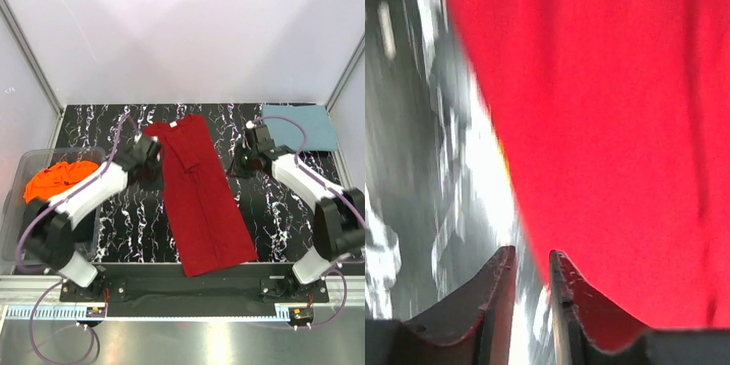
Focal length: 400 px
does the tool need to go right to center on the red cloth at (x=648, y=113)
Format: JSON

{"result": true}

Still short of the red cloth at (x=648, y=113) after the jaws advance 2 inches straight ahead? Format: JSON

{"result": true}

